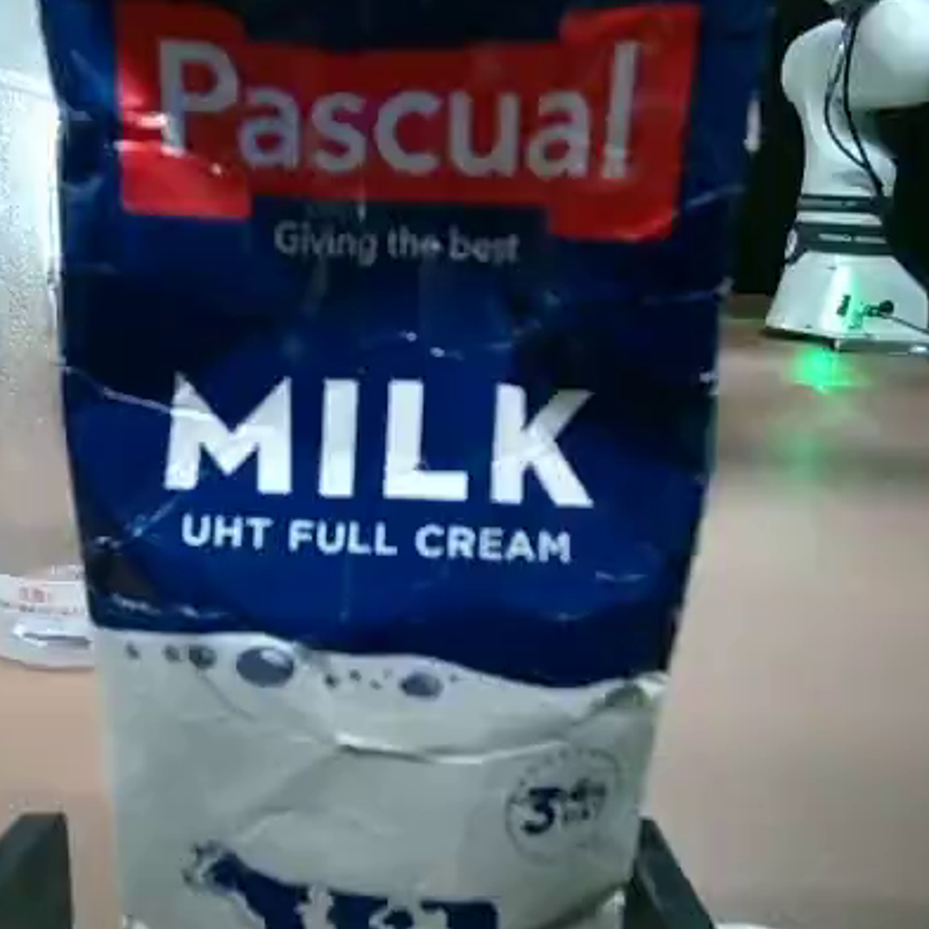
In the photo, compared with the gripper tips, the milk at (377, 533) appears higher.
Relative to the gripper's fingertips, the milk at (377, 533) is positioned 8 millimeters right, 58 millimeters up and 53 millimeters back.
